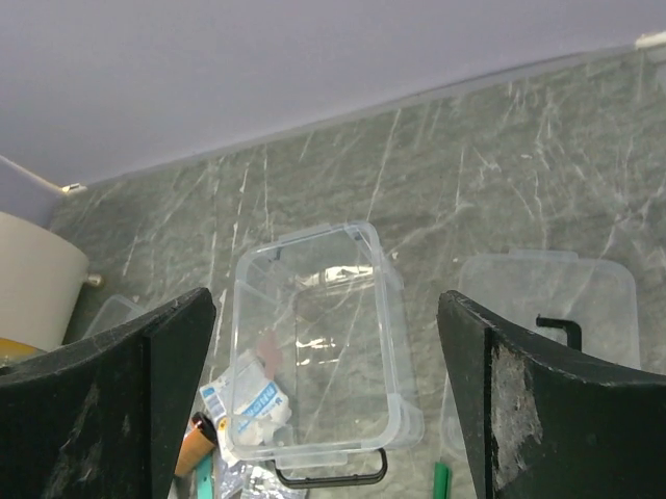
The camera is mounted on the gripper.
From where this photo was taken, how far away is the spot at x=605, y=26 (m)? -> It's about 0.53 m away.
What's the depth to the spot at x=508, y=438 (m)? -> 0.09 m from the camera.
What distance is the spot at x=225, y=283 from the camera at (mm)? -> It's about 615 mm away.
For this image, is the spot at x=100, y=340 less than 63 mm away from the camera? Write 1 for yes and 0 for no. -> 0
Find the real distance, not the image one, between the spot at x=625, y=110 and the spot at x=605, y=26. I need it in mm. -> Looks like 125 mm.
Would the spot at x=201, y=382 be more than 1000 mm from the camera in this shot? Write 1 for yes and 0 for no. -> 0
